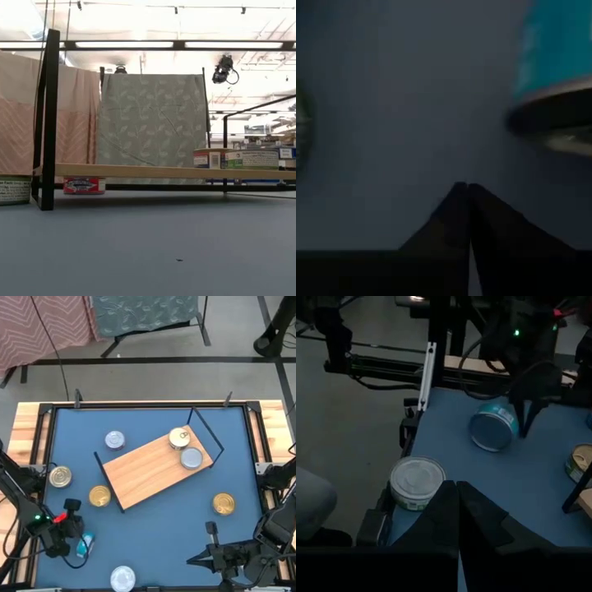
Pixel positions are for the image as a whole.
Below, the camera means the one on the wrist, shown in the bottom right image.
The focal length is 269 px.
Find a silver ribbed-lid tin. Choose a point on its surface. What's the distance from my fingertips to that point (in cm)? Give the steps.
Where the fingertips would meet: at (457, 491), depth: about 10.9 cm
Silver ribbed-lid tin: at (417, 481), depth: about 38.9 cm
Ahead = object depth - fingertip depth = 38.9 - 10.9 = 28.0 cm
Right of the fingertips: about -3.2 cm
Down from the fingertips: about 3.4 cm
Distance = sqrt(ahead^2 + right^2 + down^2) = sqrt(28.0^2 + (-3.2)^2 + 3.4^2) = 28.4 cm
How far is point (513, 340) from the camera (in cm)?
41.8
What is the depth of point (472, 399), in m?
0.607
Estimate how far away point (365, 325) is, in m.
3.173
